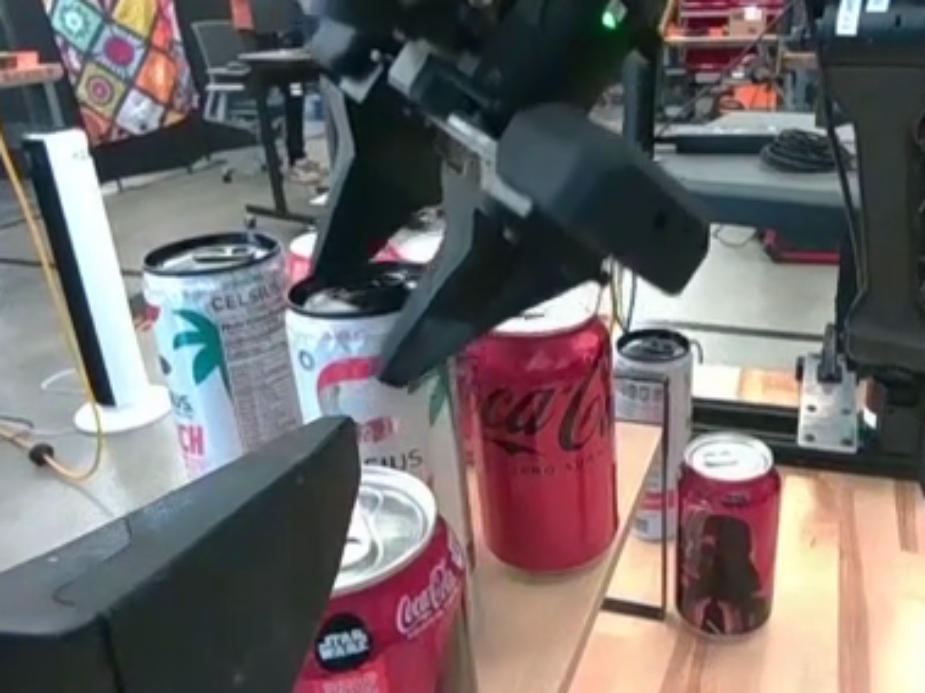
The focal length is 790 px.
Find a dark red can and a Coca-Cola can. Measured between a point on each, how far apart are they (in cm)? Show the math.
Dark red can: pixel (533, 377), depth ≈ 32.5 cm
Coca-Cola can: pixel (728, 479), depth ≈ 47.5 cm
Offset in the image plane ≈ 13.2 cm
Depth offset = 47.5 − 32.5 = 15.0 cm
Total distance = √(offset in the image plane² + depth offset²) = √(13.2² + 15.0²) = 20.0 cm
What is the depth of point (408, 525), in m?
0.21
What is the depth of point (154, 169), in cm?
528.2
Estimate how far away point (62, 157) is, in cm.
223.0
